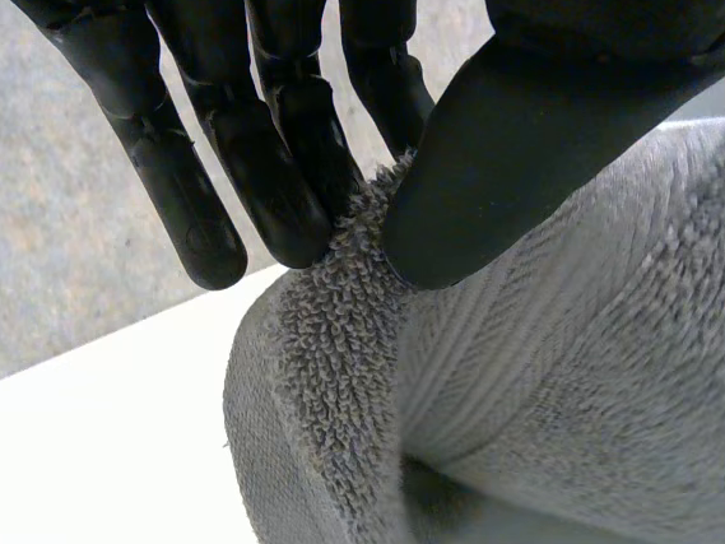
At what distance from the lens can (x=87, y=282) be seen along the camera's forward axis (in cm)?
60.5

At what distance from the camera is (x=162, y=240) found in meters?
0.63

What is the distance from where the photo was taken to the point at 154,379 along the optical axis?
0.47 m

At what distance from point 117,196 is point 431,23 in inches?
20.08

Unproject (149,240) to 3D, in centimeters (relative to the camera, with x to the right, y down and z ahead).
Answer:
(-26.9, -4.0, 62.8)

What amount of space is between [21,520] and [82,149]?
40.9cm

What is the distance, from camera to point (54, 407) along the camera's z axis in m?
0.47

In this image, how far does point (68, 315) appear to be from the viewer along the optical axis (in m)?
0.60

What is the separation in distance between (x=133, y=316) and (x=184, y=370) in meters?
0.21

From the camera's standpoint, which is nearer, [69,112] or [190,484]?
[190,484]

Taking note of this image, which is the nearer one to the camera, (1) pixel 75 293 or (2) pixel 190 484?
(2) pixel 190 484

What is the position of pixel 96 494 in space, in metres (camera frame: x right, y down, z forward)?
(-0.177, 0.148, 0.327)

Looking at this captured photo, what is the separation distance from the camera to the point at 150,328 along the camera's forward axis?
1.982 ft

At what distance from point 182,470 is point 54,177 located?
41.5 centimetres

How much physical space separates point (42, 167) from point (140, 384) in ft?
0.95

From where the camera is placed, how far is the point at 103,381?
0.49 meters

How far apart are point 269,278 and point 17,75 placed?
35.9 centimetres

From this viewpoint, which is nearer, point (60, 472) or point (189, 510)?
point (189, 510)

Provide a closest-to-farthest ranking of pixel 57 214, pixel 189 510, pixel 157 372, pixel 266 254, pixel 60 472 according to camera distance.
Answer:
pixel 189 510
pixel 60 472
pixel 157 372
pixel 57 214
pixel 266 254

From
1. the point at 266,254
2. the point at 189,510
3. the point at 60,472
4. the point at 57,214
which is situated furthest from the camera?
the point at 266,254

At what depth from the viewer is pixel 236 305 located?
23.52 inches

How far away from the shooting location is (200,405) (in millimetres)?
398

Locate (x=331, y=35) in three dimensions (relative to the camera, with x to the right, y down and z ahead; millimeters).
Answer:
(-42, -324, 680)
